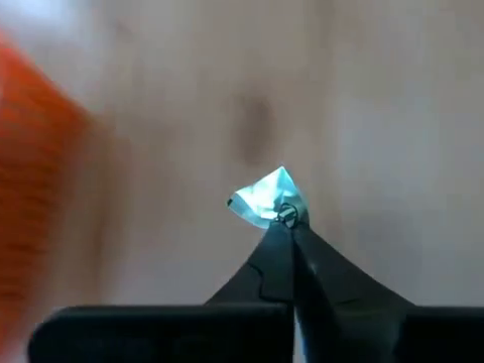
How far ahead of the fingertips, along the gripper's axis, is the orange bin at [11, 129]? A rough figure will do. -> about 1 inch
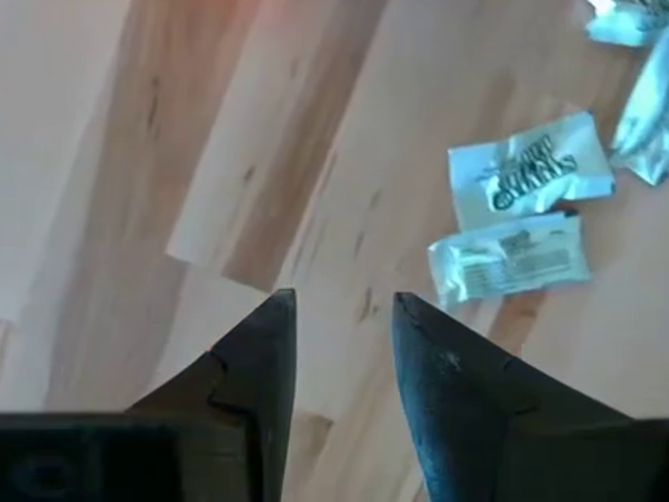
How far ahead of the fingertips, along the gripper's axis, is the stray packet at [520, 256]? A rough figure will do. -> about 3 inches
